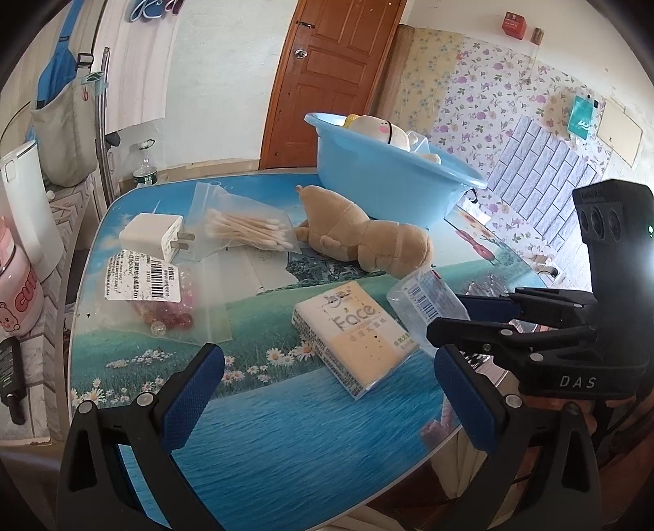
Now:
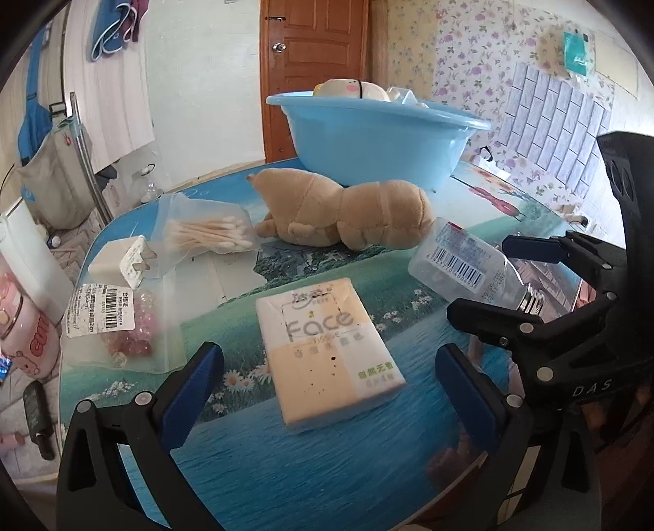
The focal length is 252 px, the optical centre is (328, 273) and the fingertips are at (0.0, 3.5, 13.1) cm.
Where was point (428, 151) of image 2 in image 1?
[431, 197]
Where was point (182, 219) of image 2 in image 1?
[223, 210]
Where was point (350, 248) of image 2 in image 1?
[361, 268]
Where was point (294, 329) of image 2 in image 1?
[340, 321]
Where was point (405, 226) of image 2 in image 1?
[409, 262]
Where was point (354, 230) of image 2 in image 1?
[371, 254]
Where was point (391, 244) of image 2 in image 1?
[394, 273]
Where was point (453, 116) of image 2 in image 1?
[459, 175]
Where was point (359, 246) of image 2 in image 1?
[369, 268]
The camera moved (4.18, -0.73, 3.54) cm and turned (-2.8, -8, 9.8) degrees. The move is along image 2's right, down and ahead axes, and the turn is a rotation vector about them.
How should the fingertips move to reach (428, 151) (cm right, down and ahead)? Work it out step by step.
Same point in image 1: (431, 197)
Lens distortion: too large to triangulate
Estimated depth ≈ 18.9 cm
Right of the camera ≈ 8.7 cm
Down from the camera ≈ -10.7 cm
Offset = (right, down, depth) - fingertips = (8.7, -10.7, 18.9) - (0.0, 3.5, 13.1) = (8.7, -14.2, 5.8) cm
Would the fingertips close on that exact spot? no
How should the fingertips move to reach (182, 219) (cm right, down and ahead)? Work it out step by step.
Same point in image 1: (223, 210)
Lens distortion: too large to triangulate
Estimated depth ≈ 15.6 cm
Right of the camera ≈ -10.4 cm
Down from the camera ≈ -3.9 cm
Offset = (right, down, depth) - fingertips = (-10.4, -3.9, 15.6) - (0.0, 3.5, 13.1) = (-10.4, -7.4, 2.5) cm
Would the fingertips close on that exact spot? no
